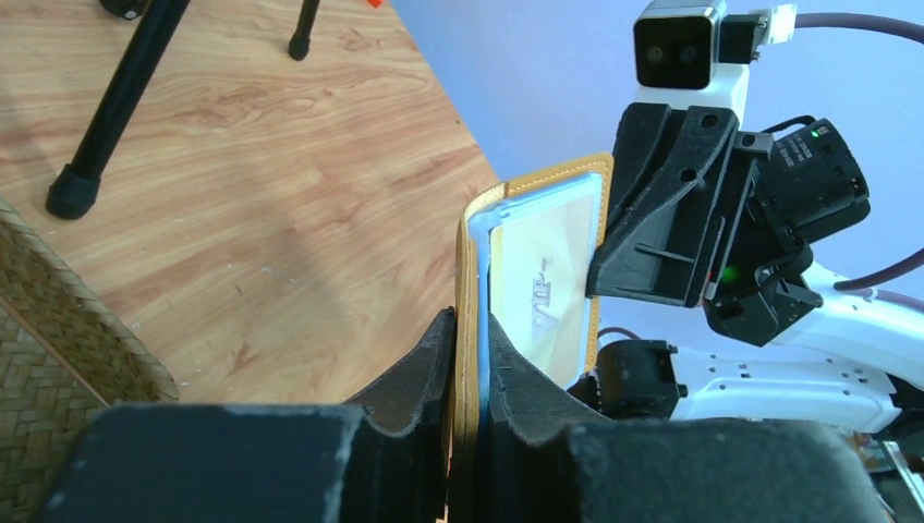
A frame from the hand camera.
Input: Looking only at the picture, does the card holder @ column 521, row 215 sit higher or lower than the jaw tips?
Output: higher
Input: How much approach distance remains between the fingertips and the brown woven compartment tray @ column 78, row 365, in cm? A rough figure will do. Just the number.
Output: 2
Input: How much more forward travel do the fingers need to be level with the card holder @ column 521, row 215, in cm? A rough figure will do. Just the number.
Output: 2
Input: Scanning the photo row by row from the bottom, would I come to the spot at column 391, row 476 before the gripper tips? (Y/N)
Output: Y
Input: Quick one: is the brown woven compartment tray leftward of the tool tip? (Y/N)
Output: Y
